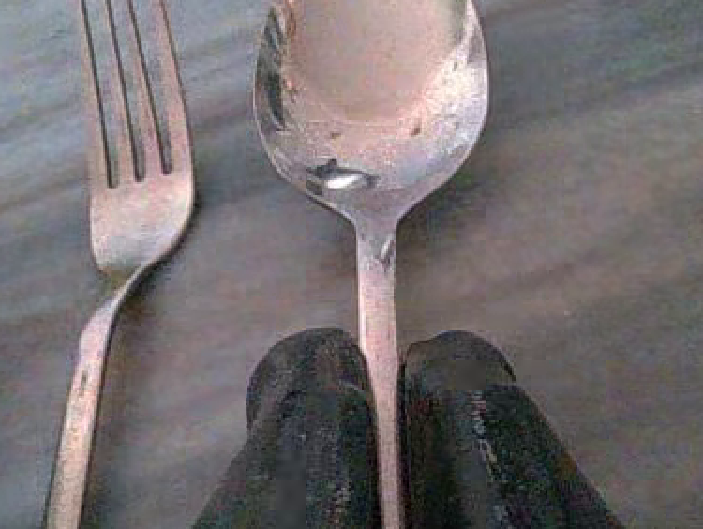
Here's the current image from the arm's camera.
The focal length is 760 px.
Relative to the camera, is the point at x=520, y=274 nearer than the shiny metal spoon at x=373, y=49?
Yes.
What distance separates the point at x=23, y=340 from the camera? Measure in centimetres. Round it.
Approximately 13 centimetres.
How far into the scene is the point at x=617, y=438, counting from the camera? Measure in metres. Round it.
I'd estimate 0.09 metres.
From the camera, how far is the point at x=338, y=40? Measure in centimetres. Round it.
Maybe 14 centimetres.
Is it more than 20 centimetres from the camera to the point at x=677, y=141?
No.
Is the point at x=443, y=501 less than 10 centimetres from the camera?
Yes.
